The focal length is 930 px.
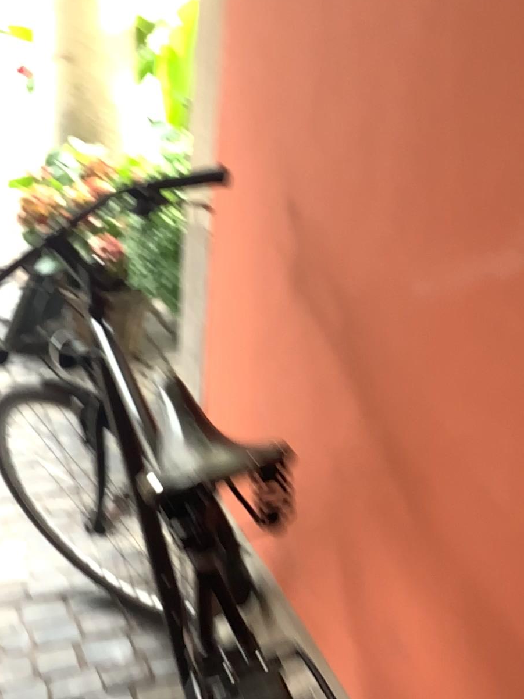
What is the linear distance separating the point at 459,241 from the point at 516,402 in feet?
0.71

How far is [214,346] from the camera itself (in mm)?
2088

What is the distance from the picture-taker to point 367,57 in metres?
1.34

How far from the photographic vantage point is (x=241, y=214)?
1856 millimetres

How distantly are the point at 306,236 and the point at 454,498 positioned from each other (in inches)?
22.4

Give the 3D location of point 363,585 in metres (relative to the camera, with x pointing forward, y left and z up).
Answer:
(1.51, -0.17, -0.39)

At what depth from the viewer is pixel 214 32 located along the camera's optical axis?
1942mm

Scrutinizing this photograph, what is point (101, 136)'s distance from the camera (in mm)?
3703

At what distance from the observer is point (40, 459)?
259 cm

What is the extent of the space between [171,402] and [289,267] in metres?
0.74

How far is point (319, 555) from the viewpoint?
1645 millimetres

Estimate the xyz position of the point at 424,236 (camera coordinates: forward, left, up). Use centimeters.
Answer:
(123, -21, 15)

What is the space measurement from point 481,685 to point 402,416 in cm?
38

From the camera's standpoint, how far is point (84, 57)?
363 cm

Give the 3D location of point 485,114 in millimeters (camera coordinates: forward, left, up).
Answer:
(1079, -253, 265)

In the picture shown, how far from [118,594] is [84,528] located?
0.29 m

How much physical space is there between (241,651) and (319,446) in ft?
1.85

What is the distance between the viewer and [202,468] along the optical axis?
0.94m
